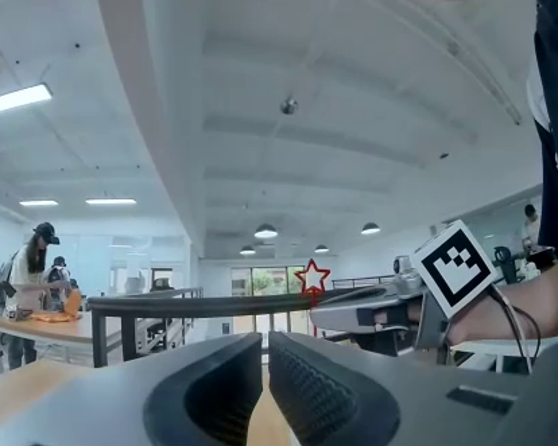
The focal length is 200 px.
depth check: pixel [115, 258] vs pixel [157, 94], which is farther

pixel [115, 258]

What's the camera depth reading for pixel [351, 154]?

~4.26 meters

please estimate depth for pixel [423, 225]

~5.32 meters

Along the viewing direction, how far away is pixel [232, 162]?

~4.31 meters

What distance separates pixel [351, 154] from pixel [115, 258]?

~6.34 meters

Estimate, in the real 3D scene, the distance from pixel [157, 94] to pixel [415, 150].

~5.12 meters

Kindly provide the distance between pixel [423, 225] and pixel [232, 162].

~5.54 meters

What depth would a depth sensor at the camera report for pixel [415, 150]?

~4.16 meters

